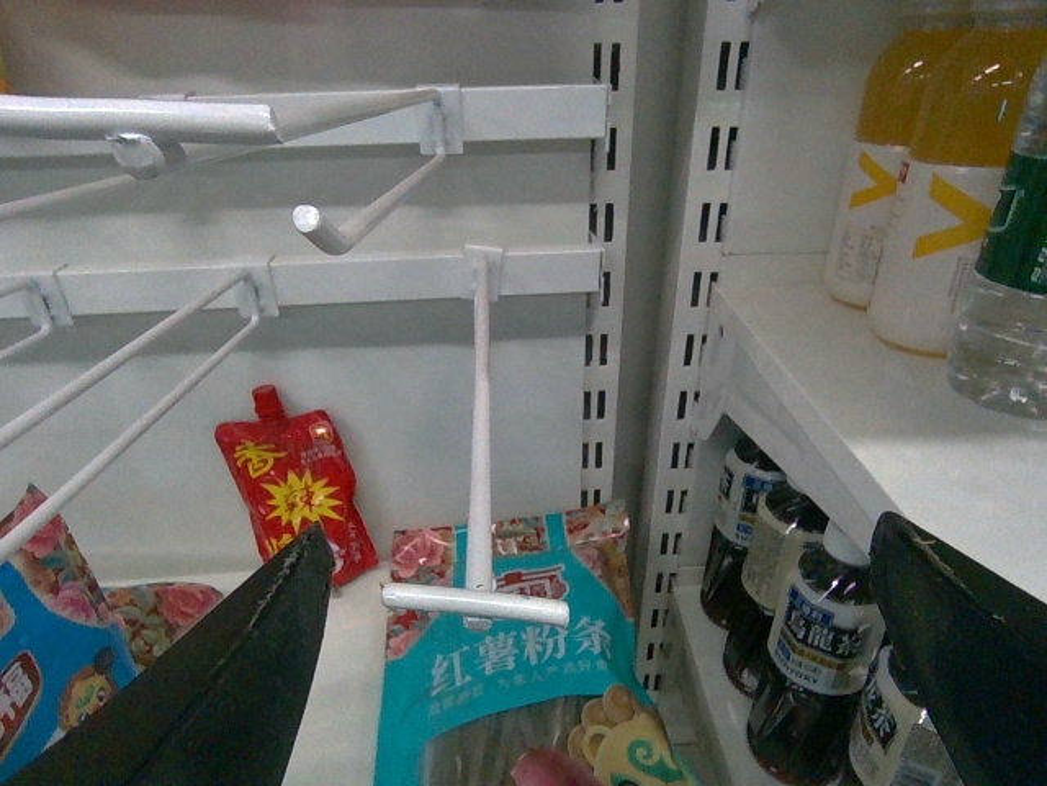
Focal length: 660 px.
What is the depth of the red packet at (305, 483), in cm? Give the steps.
True size: about 8.6 cm
Edges: (247, 506), (351, 466)
Apparent size = sqrt((351 - 247)^2 + (506 - 466)^2) = 111 px
Depth = focal length * true size / apparent size = 660 * 8.6 / 111 = 51.1 cm
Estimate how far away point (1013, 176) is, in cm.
28.5
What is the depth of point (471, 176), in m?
0.422
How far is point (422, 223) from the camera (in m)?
0.432
